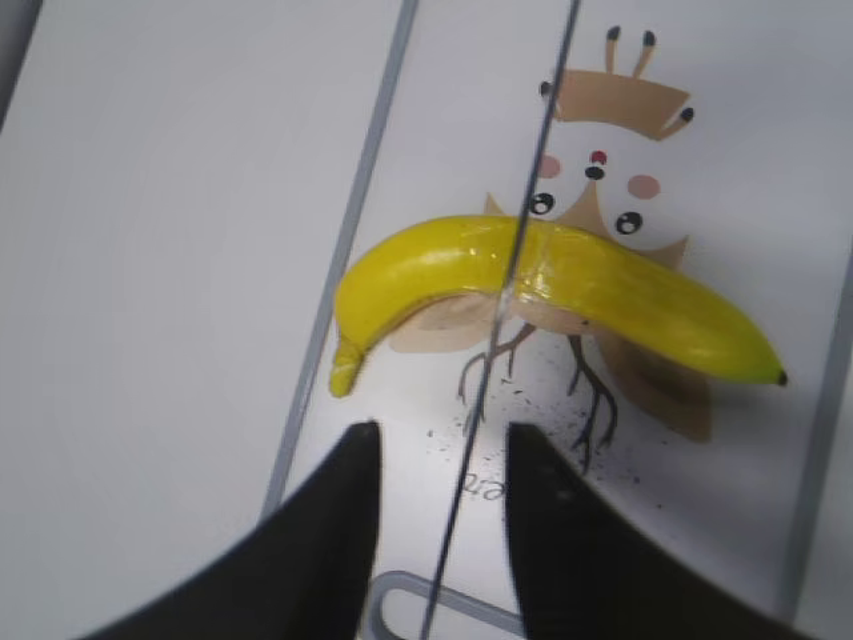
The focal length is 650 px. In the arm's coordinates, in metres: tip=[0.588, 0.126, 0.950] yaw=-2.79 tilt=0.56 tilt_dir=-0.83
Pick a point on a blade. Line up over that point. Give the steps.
Blade: at (475, 416)
Going straight down, the gripper lands at: (527, 433)
Offset right in the picture ~ -0.023 m
Offset up in the picture ~ 0.006 m
Picture right, in the arm's axes = (cos(yaw), sin(yaw)) = (cos(-2.79), sin(-2.79)) = (-0.939, -0.344)
Picture up, in the arm's axes = (-sin(yaw), cos(yaw)) = (0.344, -0.939)
Move = offset right * picture right + offset up * picture up = -0.023 * (-0.939, -0.344) + 0.006 * (0.344, -0.939) = (0.024, 0.002) m
Target = tip + move = (0.588, 0.126) + (0.024, 0.002) = (0.612, 0.128) m
Distance to move = sqrt(0.024**2 + 0.002**2) = 0.024 m
Already lined up (within 0.02 m)? 0.024 >= 0.02, so no
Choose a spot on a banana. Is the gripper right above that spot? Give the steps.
Banana: at (573, 270)
Going straight down, the gripper lands at: (527, 433)
Offset right in the picture ~ 0.022 m
Offset up in the picture ~ 0.065 m
Picture right, in the arm's axes = (cos(yaw), sin(yaw)) = (cos(-2.79), sin(-2.79)) = (-0.939, -0.344)
Picture up, in the arm's axes = (-sin(yaw), cos(yaw)) = (0.344, -0.939)
Move = offset right * picture right + offset up * picture up = 0.022 * (-0.939, -0.344) + 0.065 * (0.344, -0.939) = (0.002, -0.069) m
Target = tip + move = (0.588, 0.126) + (0.002, -0.069) = (0.590, 0.057) m
Distance to move = sqrt(0.002**2 + (-0.069)**2) = 0.069 m
Lined up (within 0.02 m)? 0.069 >= 0.02, so no
